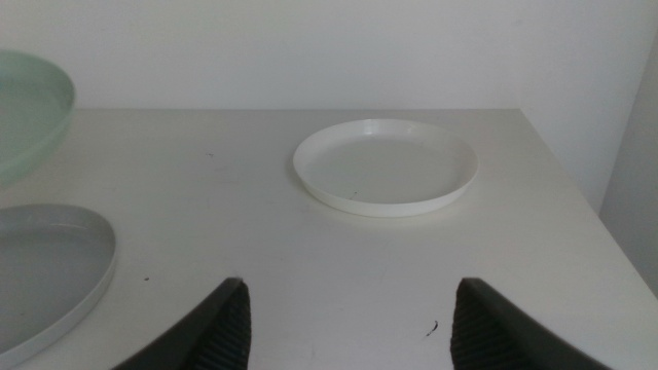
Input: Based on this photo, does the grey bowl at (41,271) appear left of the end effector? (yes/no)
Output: Yes
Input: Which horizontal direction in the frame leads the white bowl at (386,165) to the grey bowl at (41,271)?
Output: Left
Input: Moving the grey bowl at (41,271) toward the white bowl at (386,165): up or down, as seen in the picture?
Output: Up
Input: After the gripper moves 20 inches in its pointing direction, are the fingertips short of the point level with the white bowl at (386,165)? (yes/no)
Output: No
